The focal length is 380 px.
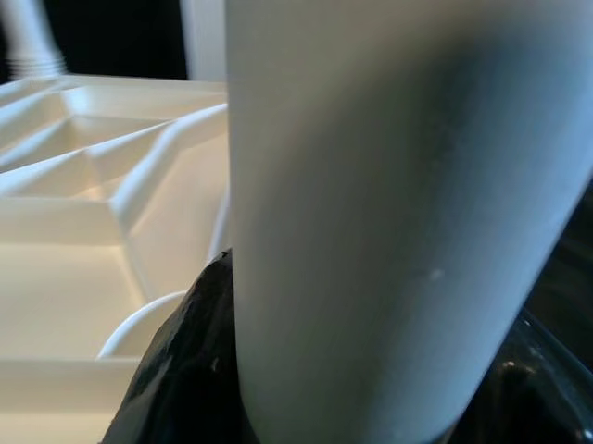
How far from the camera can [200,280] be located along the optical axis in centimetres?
7.1

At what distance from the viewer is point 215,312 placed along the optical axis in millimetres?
63

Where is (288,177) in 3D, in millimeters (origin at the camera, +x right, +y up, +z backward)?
(-1, 6, -55)

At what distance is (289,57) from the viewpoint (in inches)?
1.95

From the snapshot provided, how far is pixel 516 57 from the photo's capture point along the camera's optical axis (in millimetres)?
41

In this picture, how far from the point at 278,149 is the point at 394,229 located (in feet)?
0.067

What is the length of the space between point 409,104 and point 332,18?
1.4 centimetres

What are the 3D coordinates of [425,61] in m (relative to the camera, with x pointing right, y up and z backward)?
(0.015, 0.018, -0.042)

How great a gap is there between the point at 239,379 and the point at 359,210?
34 millimetres

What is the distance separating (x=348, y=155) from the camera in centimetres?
4.9

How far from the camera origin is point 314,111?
0.162 feet

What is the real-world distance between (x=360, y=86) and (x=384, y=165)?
1.0 cm

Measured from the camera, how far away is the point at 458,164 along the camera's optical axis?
1.83 inches

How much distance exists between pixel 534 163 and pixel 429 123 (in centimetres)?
1.6

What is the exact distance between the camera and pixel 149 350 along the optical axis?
2.50 inches

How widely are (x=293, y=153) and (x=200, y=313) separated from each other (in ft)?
0.104

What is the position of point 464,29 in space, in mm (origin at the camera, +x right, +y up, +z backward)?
(19, 21, -41)

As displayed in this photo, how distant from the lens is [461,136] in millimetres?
45
